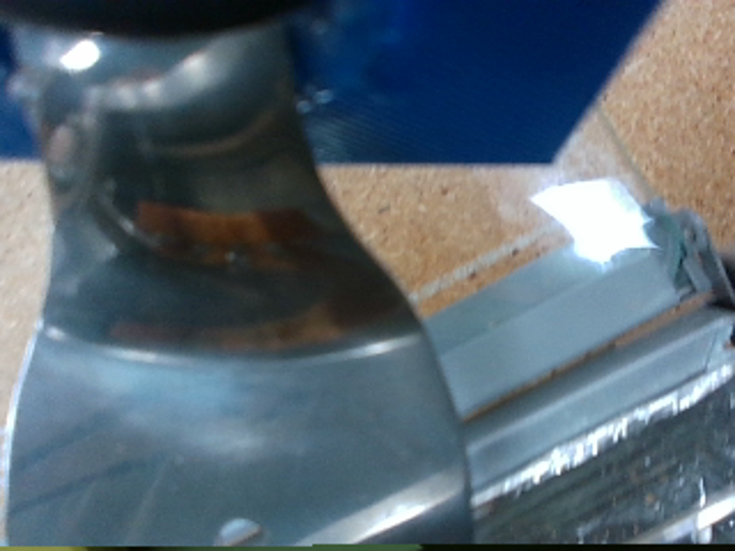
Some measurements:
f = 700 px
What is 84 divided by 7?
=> It's 12.
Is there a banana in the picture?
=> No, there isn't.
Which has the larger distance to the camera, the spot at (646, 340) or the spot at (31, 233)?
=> the spot at (31, 233)
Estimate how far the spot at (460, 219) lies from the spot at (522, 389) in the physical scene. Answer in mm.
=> ~83 millimetres
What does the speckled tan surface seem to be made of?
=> It seems to be made of cork or particle board.
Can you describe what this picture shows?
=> A blurry close-up shows a shiny, smooth grey object with a narrow neck on the left, with grey strips and crinkly shiny material on the right, over a speckled tan surface with a blue area at the top.
